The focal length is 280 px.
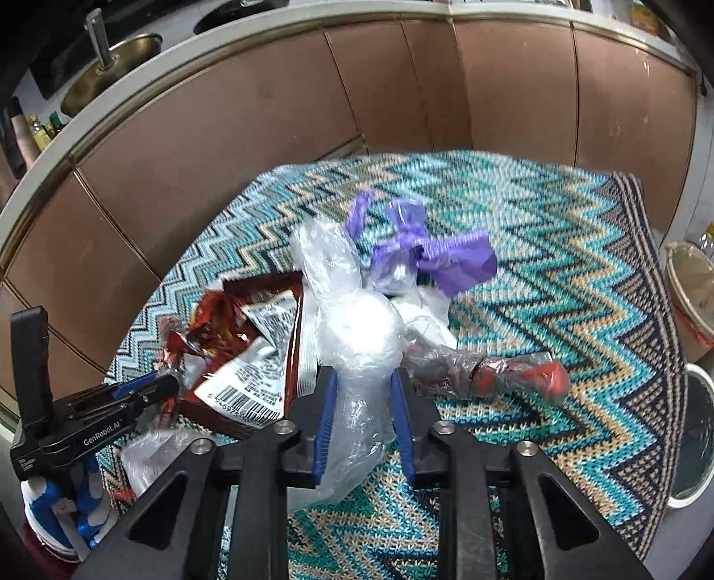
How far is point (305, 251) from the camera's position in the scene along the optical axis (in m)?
0.131

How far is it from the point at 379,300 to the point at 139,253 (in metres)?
0.493

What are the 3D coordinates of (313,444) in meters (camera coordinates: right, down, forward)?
(-0.015, 0.040, 0.071)

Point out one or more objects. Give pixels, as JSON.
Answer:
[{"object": "clear plastic bag", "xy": [357, 339]}, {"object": "white-rimmed container", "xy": [696, 433]}, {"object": "lined bin", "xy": [691, 286]}]

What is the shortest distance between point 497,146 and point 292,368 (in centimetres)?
117.2

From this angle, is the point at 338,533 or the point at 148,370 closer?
the point at 338,533

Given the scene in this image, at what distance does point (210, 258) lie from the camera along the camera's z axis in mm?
323

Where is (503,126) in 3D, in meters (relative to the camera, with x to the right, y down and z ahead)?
(0.539, -0.687, 0.797)

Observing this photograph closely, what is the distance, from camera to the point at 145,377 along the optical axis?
184mm

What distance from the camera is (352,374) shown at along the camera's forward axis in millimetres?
113

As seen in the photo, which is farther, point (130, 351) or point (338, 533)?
point (130, 351)

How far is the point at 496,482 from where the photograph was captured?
0.200 ft

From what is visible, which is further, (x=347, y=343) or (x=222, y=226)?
(x=222, y=226)

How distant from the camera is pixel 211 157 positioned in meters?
0.395

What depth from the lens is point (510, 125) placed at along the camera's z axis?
77.2 centimetres

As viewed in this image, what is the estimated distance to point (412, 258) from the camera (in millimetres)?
168

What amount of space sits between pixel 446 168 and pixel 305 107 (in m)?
0.387

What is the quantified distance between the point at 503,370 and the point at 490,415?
0.032m
